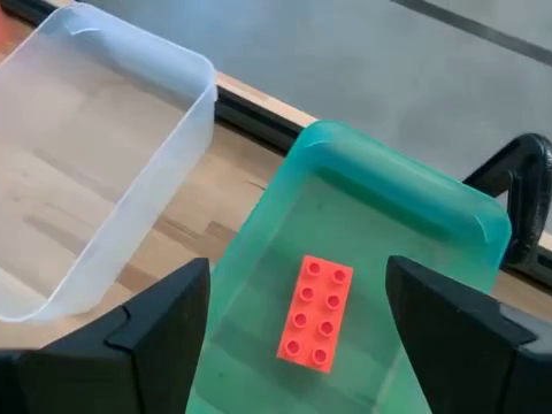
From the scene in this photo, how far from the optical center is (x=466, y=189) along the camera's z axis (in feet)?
0.709

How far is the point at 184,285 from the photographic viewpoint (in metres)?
0.086

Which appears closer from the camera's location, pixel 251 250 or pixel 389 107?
pixel 251 250

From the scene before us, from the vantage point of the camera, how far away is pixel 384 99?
1356mm

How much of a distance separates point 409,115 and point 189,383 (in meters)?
1.389

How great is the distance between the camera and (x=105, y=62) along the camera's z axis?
0.300 metres

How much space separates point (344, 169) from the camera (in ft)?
0.849

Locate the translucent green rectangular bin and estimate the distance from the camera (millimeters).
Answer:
(473, 224), 229 millimeters

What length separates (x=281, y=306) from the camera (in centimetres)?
24.8

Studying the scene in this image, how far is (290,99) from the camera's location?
133.4 cm

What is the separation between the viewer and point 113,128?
29.1 cm

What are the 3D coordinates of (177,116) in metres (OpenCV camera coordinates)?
(-0.079, -0.072, 0.296)

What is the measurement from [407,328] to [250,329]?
0.165 m

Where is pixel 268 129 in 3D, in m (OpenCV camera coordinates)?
(-0.006, -0.058, 0.280)

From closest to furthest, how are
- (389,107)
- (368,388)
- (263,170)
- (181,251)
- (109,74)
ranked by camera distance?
(368,388) < (181,251) < (263,170) < (109,74) < (389,107)

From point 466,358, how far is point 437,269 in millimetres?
203

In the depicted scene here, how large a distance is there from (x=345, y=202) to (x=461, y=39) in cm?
153.9

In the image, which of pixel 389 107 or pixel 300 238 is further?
pixel 389 107
